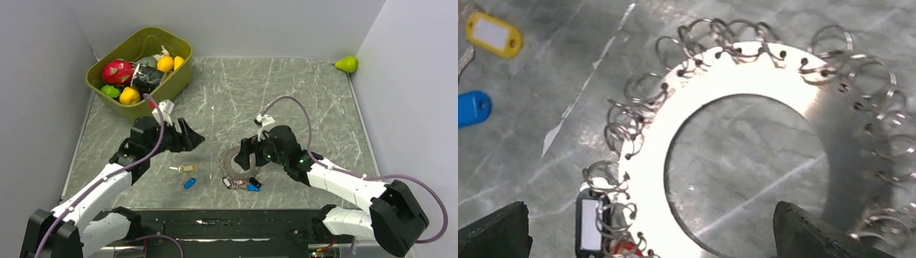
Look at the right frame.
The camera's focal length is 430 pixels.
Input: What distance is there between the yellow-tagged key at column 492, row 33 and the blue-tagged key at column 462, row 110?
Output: The yellow-tagged key at column 492, row 33 and the blue-tagged key at column 462, row 110 are 0.057 m apart.
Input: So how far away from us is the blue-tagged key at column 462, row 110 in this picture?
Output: The camera sees the blue-tagged key at column 462, row 110 at a depth of 0.294 m.
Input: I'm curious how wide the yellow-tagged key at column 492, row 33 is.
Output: The yellow-tagged key at column 492, row 33 is approximately 0.022 m in width.
